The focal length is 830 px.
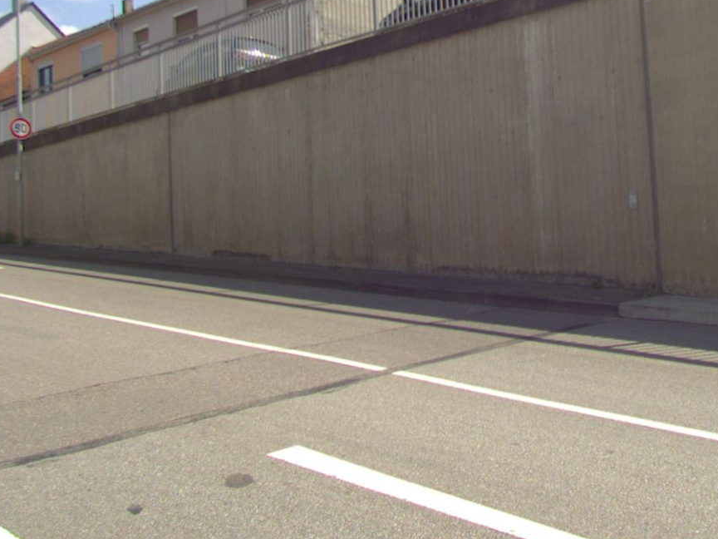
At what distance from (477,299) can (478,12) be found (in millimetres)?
4167

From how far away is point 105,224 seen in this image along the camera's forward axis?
70.4 feet

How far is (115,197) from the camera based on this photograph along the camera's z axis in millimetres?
21069

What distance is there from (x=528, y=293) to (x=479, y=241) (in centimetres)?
196

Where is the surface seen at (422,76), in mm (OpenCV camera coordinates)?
(1009, -2972, 12999)

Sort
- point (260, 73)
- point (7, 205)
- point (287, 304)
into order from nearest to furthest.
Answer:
point (287, 304) → point (260, 73) → point (7, 205)

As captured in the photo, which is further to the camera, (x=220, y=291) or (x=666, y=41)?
(x=220, y=291)

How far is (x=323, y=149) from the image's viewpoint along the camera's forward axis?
588 inches

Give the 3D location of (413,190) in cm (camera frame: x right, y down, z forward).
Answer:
(89, -124, 1328)

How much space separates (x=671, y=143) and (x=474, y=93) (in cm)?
338

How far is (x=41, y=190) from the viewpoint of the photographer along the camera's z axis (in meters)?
24.3

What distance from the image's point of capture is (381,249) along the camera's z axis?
13.9m

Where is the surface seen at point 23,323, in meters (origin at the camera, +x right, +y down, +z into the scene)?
(-3.90, 0.58, 10.56)

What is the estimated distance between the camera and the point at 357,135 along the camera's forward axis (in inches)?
559

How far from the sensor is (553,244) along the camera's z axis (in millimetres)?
11229

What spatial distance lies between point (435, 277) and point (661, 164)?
4.07 meters

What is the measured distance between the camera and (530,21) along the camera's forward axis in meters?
11.3

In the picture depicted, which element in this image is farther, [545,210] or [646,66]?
[545,210]

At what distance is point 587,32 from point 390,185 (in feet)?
14.2

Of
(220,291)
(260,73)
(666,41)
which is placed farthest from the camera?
(260,73)

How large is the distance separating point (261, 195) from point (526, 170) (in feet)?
21.1

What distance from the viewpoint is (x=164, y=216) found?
1924 centimetres

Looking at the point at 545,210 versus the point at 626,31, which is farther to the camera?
the point at 545,210
